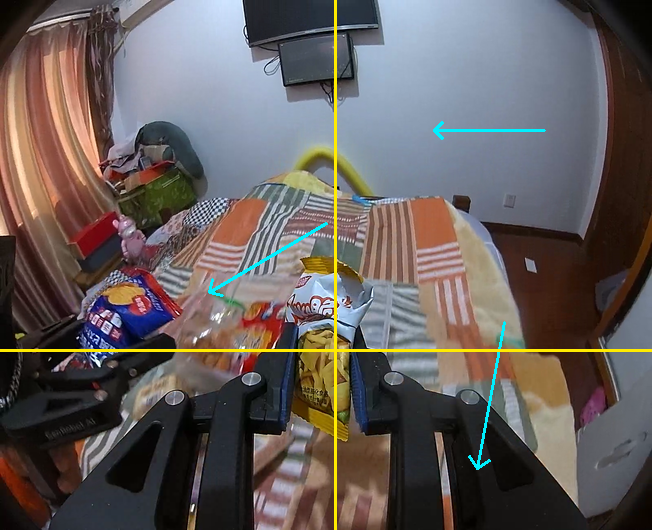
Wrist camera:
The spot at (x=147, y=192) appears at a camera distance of 4 feet.
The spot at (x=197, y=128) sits 5 feet from the camera.
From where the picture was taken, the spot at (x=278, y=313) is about 1 foot away.
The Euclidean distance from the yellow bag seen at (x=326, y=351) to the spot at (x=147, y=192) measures 5 feet.
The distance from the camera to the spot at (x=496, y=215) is 5 feet.
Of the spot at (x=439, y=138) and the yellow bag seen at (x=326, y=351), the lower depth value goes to the yellow bag seen at (x=326, y=351).
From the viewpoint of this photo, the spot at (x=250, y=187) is 5 feet away.
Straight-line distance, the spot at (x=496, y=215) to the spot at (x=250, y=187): 6 feet.
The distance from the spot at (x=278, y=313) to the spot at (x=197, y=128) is 6 feet.
